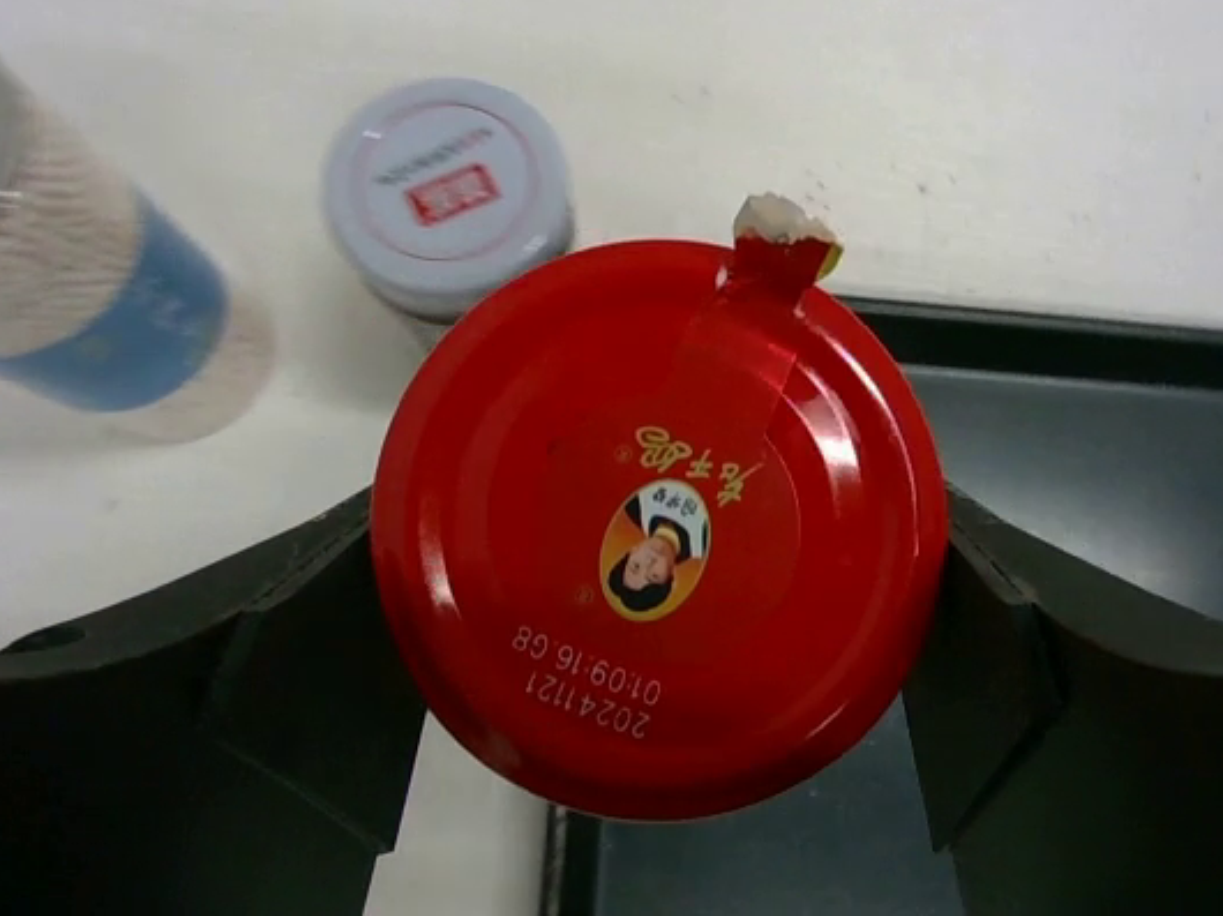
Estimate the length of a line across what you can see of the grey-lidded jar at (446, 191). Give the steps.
Real span ≈ 6.1 cm
Edges: (349, 260), (545, 121)
Span in pixels = √((545 − 349)² + (260 − 121)²) = 240 px
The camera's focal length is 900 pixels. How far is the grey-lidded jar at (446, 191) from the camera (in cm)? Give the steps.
Depth = focal length × real span / span in pixels = 900 × 6.1 / 240 = 22.9 cm
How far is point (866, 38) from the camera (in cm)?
36.4
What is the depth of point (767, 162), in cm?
34.3
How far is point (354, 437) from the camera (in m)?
0.300
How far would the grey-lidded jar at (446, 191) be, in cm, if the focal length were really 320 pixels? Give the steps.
Depth = focal length × real span / span in pixels = 320 × 6.1 / 240 = 8.1 cm
